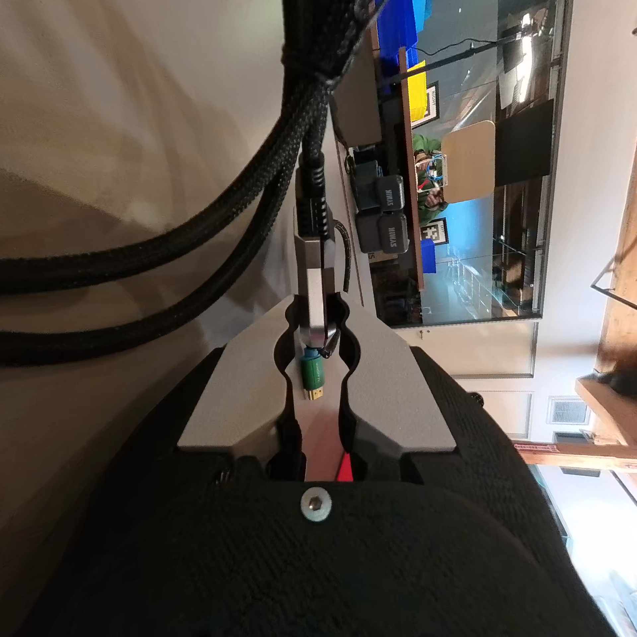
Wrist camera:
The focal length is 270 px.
Q1. Which lies at the greater depth: the surface at x=167, y=322 or the surface at x=345, y=182?
A1. the surface at x=345, y=182

Q2. Which lies at the greater depth: the surface at x=576, y=488 or the surface at x=239, y=197?
A2. the surface at x=576, y=488

Q3. Which lies at the greater depth: the surface at x=61, y=215 or the surface at x=370, y=328?
A3. the surface at x=370, y=328

Q4. Quick one: depth of the surface at x=548, y=316?
A4. 358.0 cm

